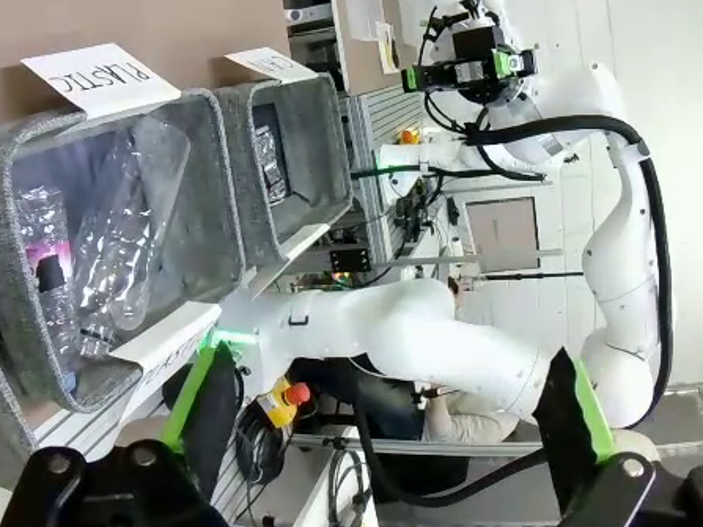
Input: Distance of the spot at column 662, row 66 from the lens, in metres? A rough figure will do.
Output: 2.33 m
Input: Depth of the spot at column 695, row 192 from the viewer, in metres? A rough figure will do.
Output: 2.44 m
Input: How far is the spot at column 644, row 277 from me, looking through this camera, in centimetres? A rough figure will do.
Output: 61 cm
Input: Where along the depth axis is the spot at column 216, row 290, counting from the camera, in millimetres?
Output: 606 mm
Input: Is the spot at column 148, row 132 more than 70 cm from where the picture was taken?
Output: Nope
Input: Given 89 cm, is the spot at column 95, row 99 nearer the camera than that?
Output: Yep
